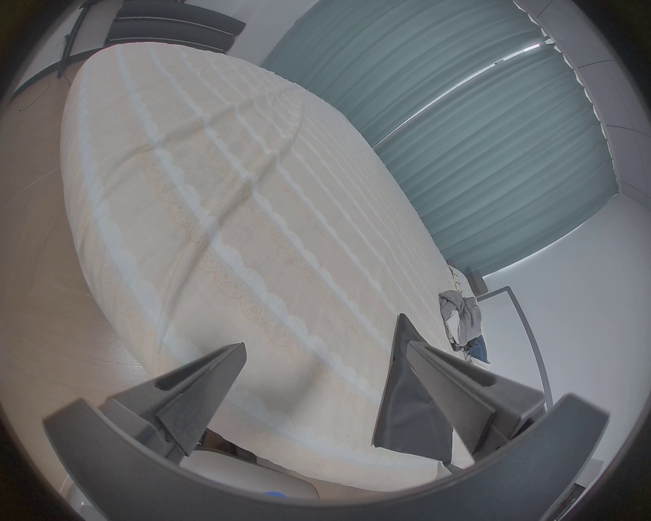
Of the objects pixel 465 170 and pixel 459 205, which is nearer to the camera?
pixel 465 170

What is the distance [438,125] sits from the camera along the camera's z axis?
1.061 metres

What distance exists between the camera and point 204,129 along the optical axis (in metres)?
0.164

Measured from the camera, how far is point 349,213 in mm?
337

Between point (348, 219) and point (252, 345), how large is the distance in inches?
10.42

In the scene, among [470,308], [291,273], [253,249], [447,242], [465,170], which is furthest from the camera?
[447,242]

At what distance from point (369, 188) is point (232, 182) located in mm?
444

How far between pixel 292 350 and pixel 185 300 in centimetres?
9.5

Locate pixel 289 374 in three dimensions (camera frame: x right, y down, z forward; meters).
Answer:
(-0.030, 0.096, 0.131)

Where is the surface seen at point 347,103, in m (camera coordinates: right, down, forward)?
(0.203, -1.414, 1.244)

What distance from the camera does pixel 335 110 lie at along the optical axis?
38.49 inches

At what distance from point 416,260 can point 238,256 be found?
57.4 cm

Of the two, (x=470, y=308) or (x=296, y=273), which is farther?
(x=470, y=308)

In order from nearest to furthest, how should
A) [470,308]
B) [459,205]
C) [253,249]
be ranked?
1. [253,249]
2. [470,308]
3. [459,205]

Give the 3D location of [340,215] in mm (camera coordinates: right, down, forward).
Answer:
(28, -80, 307)

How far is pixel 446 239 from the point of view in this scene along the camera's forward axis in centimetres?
151.0

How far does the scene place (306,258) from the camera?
0.669 ft

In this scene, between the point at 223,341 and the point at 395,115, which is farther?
the point at 395,115

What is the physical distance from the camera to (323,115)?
2.039 feet

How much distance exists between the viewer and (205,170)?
0.150 metres

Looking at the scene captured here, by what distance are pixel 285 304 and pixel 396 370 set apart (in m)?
0.191

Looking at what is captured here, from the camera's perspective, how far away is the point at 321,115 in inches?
23.31

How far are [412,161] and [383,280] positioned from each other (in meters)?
1.490
